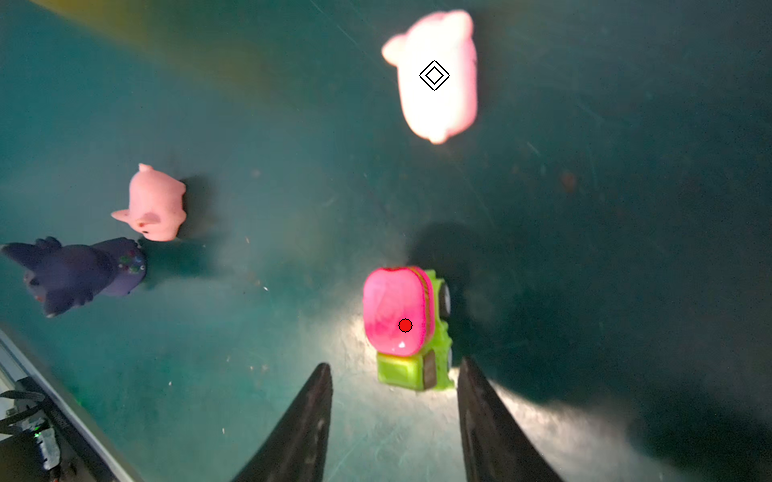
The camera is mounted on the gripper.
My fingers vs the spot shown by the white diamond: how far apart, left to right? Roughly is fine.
2 centimetres right
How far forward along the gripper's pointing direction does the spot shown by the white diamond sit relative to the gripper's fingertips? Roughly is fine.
approx. 5 centimetres
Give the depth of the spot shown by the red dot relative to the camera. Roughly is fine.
approx. 9 centimetres
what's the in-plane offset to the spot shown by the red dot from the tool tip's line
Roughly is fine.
1 centimetre right; 2 centimetres up
